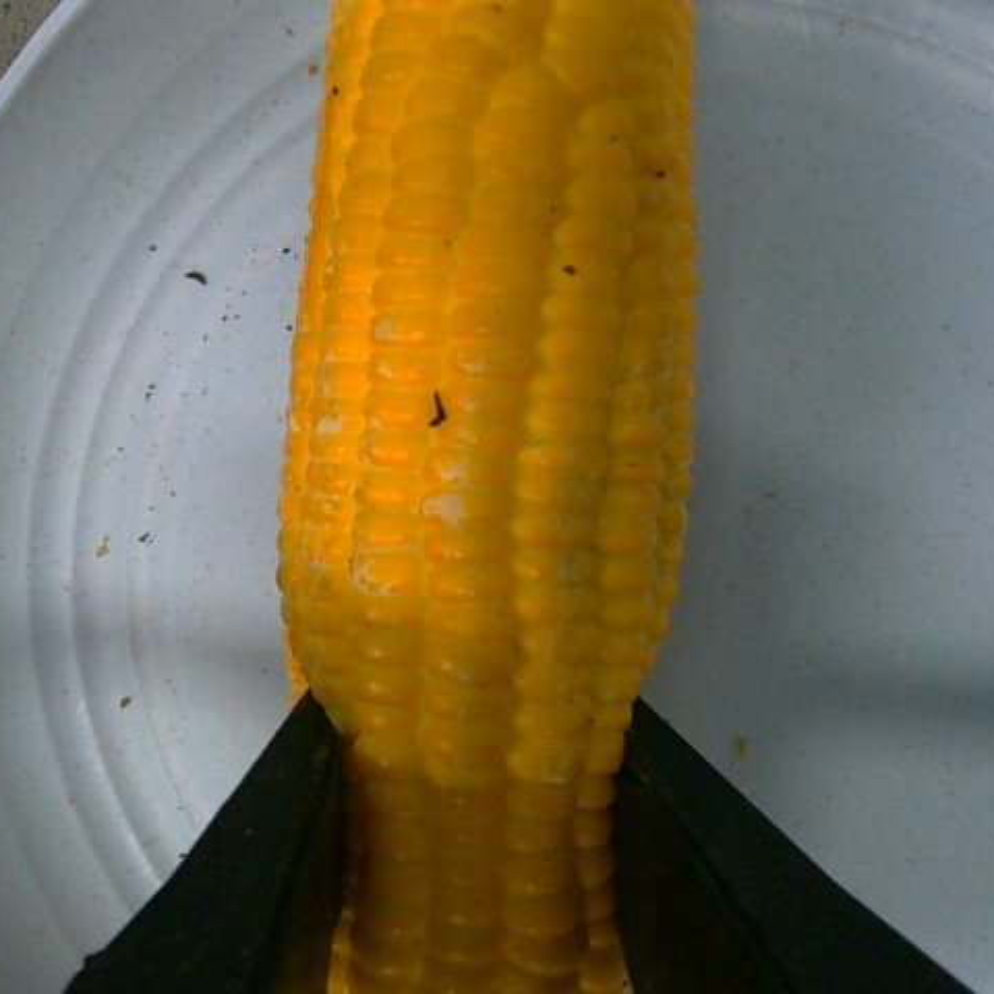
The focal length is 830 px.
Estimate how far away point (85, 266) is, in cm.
12.3
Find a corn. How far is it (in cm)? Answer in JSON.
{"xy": [491, 419], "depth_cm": 7.7}
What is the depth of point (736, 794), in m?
0.077
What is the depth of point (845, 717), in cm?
12.0
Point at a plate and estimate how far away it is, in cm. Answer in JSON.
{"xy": [69, 661], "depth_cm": 13.4}
